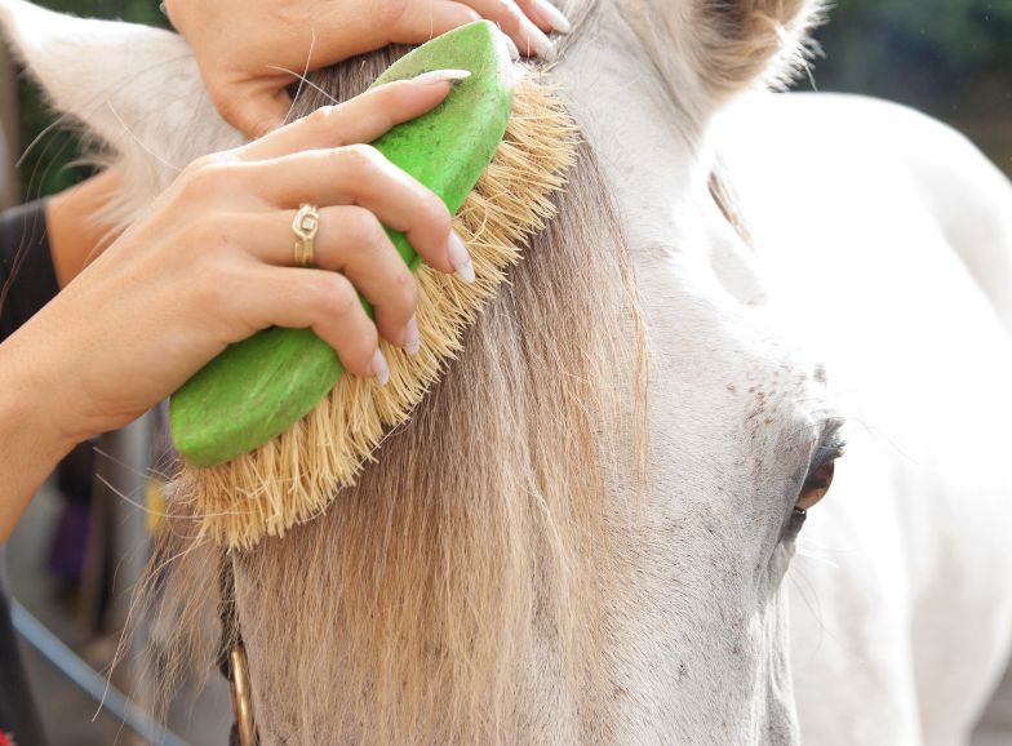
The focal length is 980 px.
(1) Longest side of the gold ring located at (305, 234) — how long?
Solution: 0.019 metres.
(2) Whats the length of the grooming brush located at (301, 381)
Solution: 0.193 metres.
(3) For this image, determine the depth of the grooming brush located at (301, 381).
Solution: 0.314 metres.
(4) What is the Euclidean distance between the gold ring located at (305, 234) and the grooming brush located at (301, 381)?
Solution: 0.047 metres.
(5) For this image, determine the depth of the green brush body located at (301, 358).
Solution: 0.316 metres.
